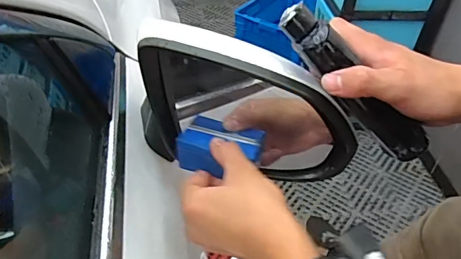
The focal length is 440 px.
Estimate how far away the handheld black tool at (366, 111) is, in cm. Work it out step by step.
Opposite edges: (284, 10), (418, 157)
Physical size parallel to the image plane ≈ 16.6 cm
Size in pixels = √((418 − 284)² + (157 − 10)²) = 199 px
Distance = focal length × physical size ÷ size in pixels = 440 × 16.6 ÷ 199 = 36.7 cm
